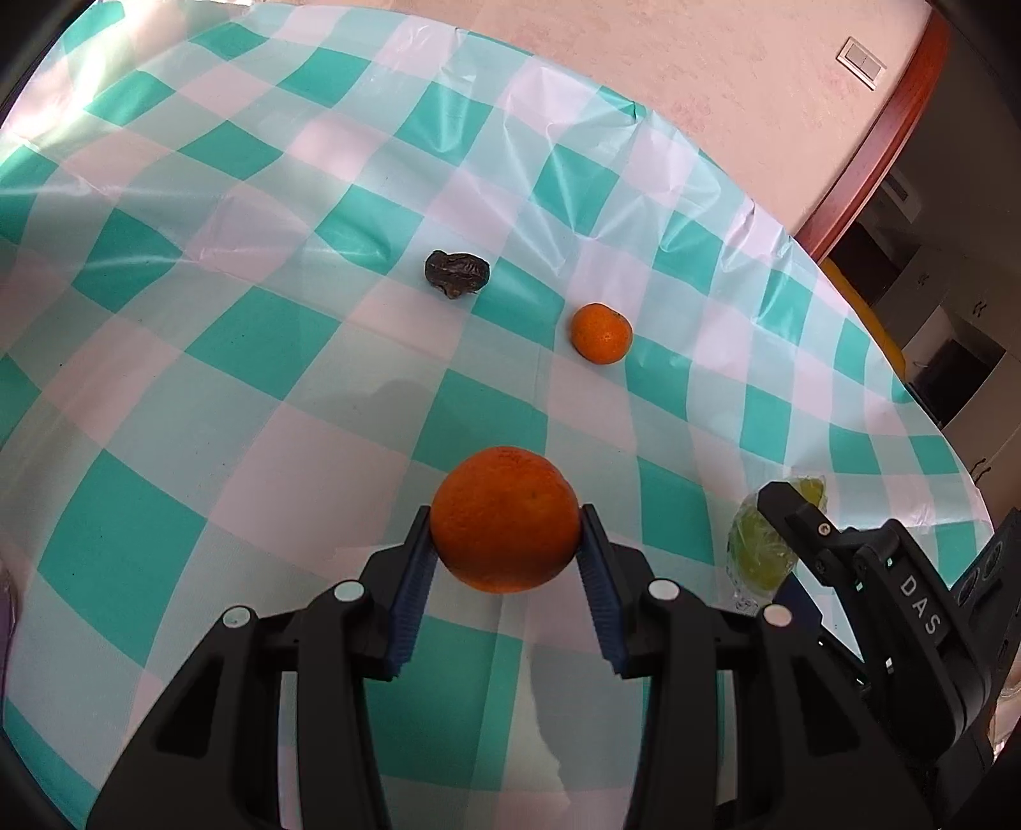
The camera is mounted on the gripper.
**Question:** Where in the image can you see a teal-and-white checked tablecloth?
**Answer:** (x=256, y=396)

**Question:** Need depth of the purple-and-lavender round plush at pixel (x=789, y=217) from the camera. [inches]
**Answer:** I can't tell, because I don't see any purple-and-lavender round plush.

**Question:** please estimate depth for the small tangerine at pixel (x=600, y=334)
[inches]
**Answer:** 9.4 inches or so.

